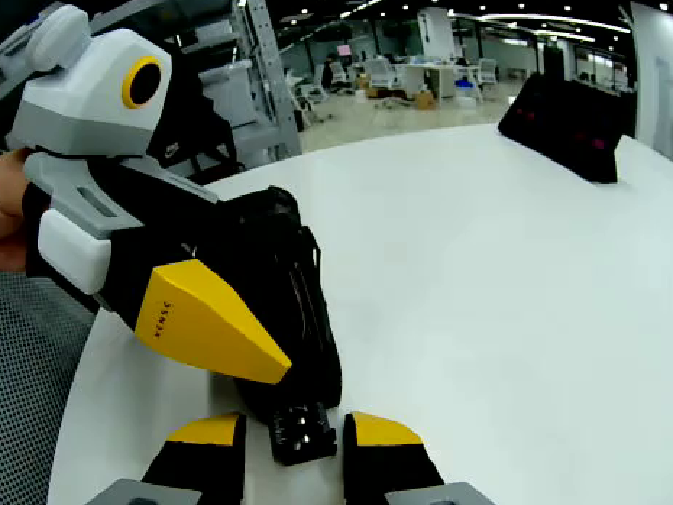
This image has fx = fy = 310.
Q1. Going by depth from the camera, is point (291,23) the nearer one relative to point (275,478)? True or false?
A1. false

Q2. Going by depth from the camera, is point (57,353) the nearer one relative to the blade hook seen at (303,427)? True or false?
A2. false

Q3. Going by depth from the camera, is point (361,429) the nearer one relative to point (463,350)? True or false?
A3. true

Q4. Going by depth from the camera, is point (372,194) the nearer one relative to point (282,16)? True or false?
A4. true

